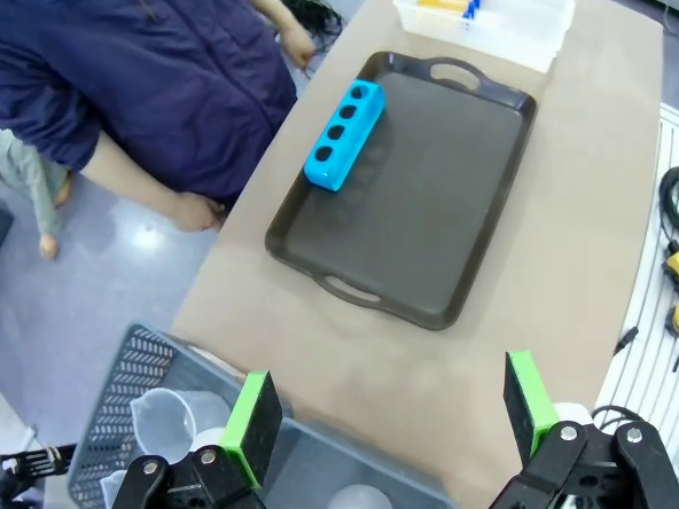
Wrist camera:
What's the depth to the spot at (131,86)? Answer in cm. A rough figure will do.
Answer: 52 centimeters.
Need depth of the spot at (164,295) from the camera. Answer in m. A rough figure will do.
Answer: 1.66 meters.
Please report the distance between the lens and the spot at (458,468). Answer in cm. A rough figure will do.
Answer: 47 centimeters.
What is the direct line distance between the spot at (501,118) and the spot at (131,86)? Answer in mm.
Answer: 557 millimeters.
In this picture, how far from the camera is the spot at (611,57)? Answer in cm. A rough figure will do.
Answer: 58 centimeters.
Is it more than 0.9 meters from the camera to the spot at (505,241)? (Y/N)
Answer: N.
